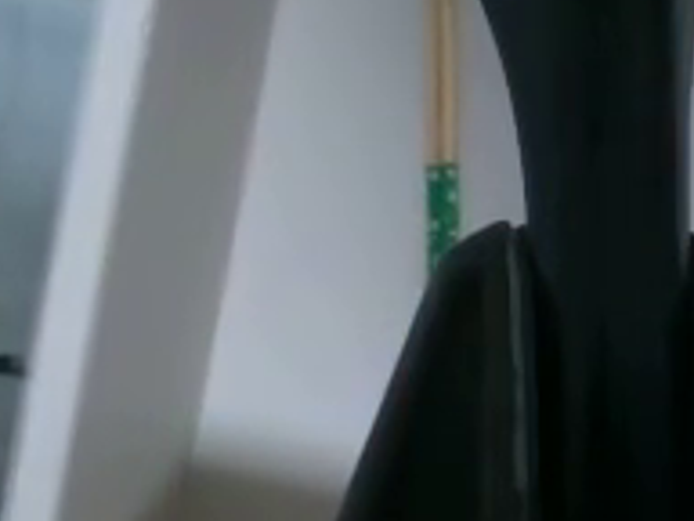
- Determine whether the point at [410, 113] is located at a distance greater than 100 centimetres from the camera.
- nope
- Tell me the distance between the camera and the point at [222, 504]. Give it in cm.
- 55.0 centimetres
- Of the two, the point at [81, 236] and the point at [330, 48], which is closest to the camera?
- the point at [81, 236]
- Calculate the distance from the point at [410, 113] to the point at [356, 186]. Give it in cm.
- 4.2 centimetres
